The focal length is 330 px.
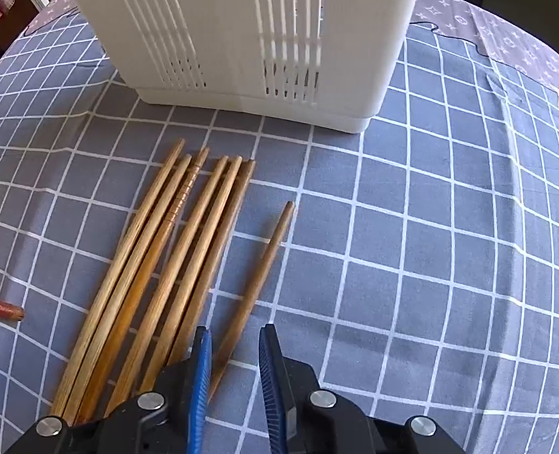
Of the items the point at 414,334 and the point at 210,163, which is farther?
the point at 210,163

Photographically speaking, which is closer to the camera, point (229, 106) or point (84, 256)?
point (84, 256)

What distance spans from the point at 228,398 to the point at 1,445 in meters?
0.145

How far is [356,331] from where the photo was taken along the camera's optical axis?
13.2cm

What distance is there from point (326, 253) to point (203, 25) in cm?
10.9

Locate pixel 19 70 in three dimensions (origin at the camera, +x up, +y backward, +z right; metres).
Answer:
(0.153, -0.206, -0.226)

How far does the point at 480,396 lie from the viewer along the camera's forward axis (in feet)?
0.392

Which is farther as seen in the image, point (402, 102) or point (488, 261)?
point (402, 102)

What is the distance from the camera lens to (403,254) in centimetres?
14.3

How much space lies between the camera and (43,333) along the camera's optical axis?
130 millimetres

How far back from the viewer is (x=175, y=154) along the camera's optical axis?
0.157 metres

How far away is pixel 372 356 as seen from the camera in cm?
12.9

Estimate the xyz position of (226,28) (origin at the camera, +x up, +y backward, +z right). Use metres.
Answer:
(0.078, -0.112, -0.018)

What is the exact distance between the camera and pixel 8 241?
14.8 centimetres

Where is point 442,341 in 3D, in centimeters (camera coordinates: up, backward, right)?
(-4.9, -13.0, 7.5)

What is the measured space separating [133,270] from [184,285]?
1.02 inches

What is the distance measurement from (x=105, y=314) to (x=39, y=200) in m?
0.087

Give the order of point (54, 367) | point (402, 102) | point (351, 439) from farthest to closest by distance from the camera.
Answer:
point (402, 102) > point (54, 367) > point (351, 439)

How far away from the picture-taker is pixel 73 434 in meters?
0.056

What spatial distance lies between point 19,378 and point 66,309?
52 millimetres

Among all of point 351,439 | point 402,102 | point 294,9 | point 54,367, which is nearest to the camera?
point 351,439

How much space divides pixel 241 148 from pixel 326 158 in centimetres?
4.2

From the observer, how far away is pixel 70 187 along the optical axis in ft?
0.518
